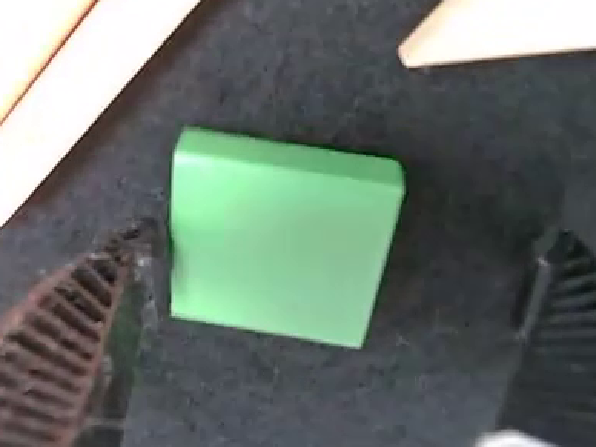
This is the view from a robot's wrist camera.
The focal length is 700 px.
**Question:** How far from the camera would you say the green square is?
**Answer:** 11.4cm

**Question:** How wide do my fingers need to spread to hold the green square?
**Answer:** 3.6cm

